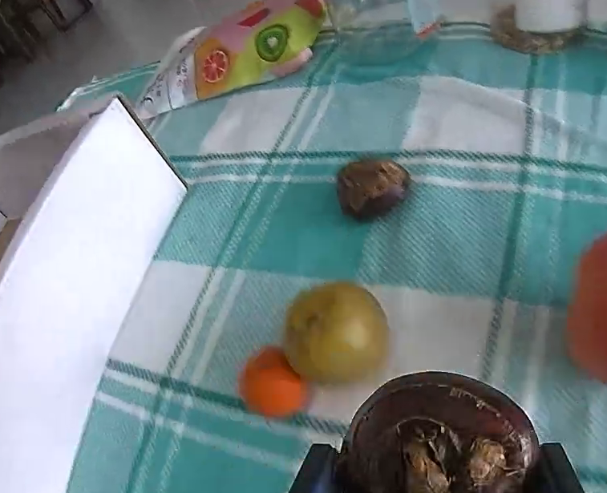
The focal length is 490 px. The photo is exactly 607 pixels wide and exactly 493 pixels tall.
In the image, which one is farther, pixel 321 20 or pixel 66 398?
pixel 321 20

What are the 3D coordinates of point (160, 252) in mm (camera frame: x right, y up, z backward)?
(-105, -1, -351)

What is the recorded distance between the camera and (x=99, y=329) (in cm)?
30.8

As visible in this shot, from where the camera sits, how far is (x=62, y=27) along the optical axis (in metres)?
3.526

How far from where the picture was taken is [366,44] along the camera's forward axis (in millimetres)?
390

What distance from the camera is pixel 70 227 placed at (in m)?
0.284

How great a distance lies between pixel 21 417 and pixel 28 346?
41 mm

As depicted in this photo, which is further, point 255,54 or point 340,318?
point 255,54

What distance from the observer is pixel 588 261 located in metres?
0.165

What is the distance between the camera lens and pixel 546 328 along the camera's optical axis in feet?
0.682

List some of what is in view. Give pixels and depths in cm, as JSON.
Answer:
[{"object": "white box", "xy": [26, 301], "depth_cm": 25.6}, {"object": "dark mangosteen", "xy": [440, 485], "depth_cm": 8.7}]

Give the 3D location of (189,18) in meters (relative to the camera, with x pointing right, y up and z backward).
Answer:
(-0.624, 1.137, -2.258)

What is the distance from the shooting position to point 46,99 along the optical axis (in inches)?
101.59

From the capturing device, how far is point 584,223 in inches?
9.14

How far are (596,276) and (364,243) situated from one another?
0.142 metres

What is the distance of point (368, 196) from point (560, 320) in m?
0.123

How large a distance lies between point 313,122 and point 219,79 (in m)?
0.124

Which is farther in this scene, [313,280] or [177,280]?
[177,280]
